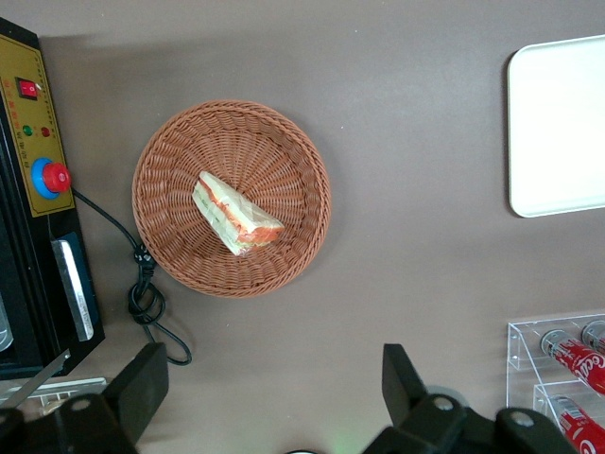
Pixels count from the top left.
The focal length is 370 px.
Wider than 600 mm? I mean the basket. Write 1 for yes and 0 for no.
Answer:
0
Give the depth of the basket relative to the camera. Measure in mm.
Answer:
559
